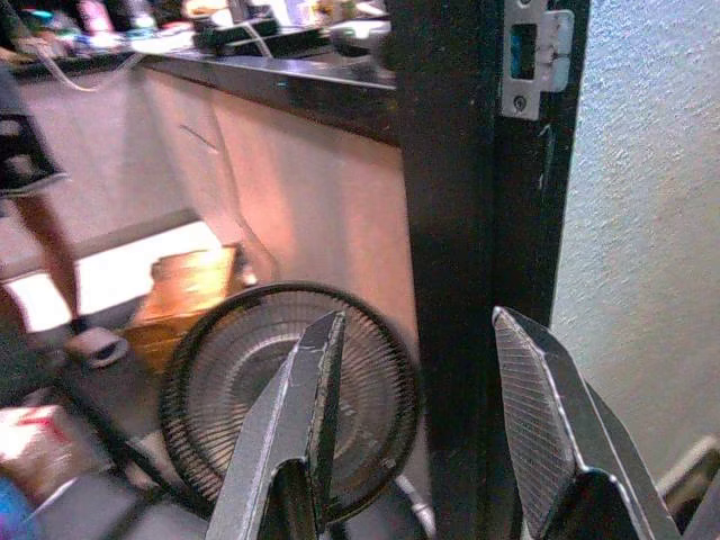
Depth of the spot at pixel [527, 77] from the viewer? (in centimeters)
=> roughly 24.4cm
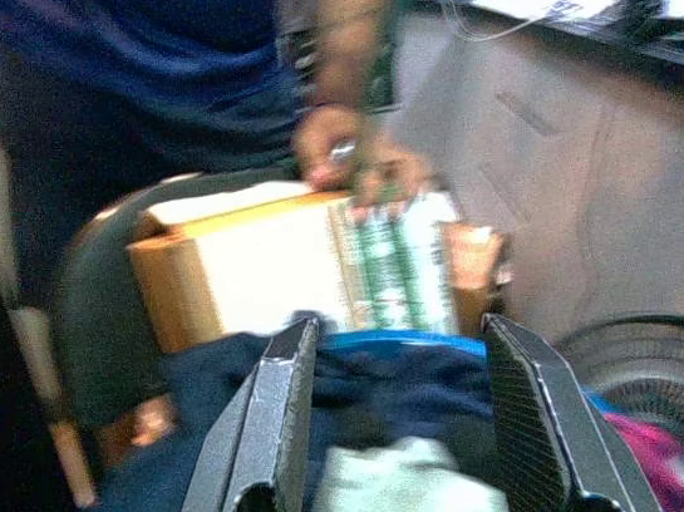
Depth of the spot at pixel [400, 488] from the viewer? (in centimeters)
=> roughly 21.3cm
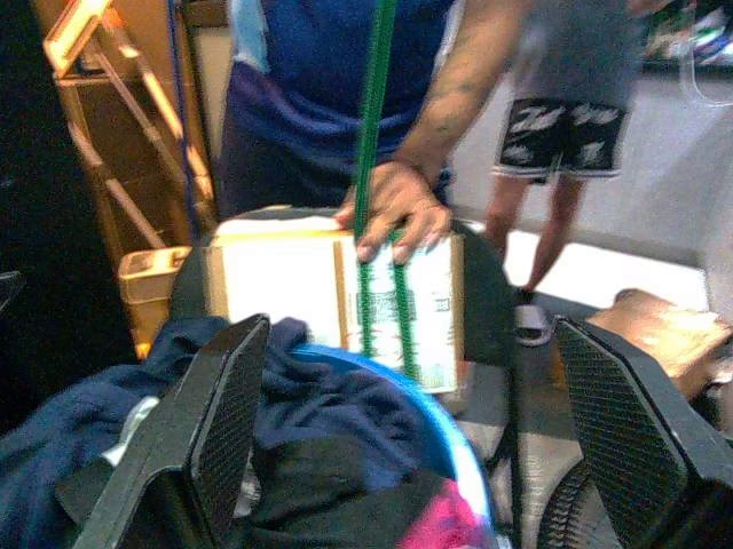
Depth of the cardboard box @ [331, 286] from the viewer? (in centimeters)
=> roughly 40.9cm
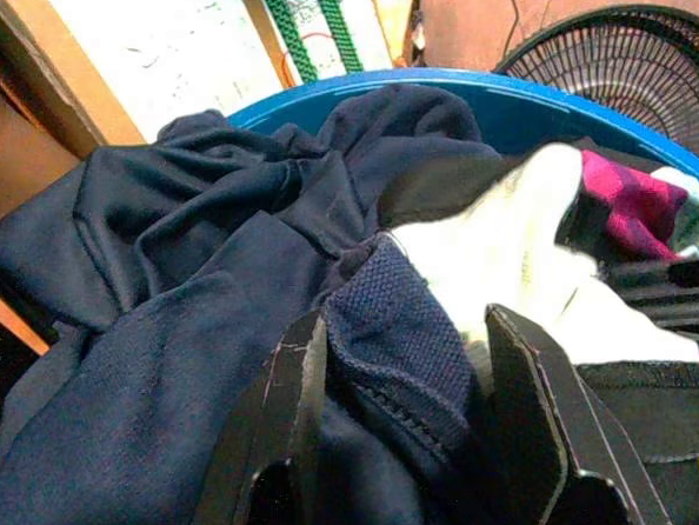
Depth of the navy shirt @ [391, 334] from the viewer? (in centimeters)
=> roughly 11.3cm
